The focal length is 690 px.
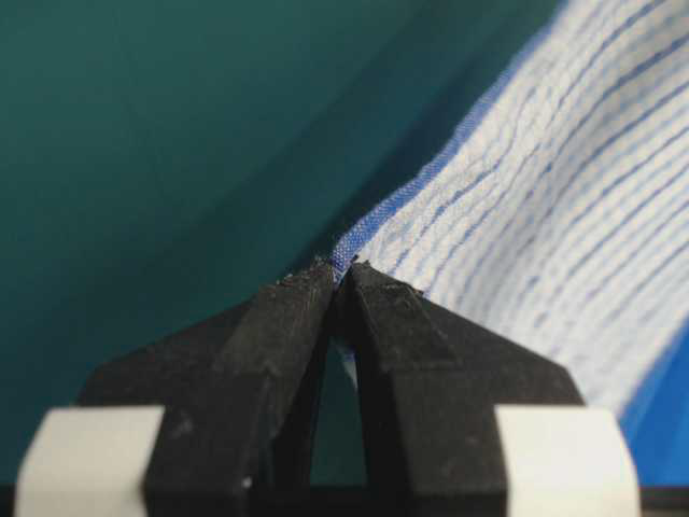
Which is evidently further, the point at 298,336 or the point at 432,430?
the point at 298,336

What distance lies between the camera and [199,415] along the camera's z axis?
0.080 m

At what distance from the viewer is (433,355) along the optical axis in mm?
97

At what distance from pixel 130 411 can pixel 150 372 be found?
0.050 ft

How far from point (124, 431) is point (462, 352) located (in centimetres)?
4.8

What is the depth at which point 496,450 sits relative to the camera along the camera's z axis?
0.074m

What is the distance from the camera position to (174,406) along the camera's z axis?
83mm

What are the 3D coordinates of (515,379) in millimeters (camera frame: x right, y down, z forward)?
(24, 17, 90)

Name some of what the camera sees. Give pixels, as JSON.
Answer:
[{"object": "towel", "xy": [561, 183]}]

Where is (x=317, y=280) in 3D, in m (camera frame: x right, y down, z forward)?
(-0.003, 0.006, 0.140)

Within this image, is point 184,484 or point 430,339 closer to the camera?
point 184,484

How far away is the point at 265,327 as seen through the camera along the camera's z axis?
11.1 cm

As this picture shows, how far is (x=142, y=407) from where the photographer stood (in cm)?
8.3

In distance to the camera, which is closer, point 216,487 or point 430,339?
point 216,487

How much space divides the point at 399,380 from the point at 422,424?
0.038 ft

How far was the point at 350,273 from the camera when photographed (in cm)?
14.9

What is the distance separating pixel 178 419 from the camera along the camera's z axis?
0.260 ft
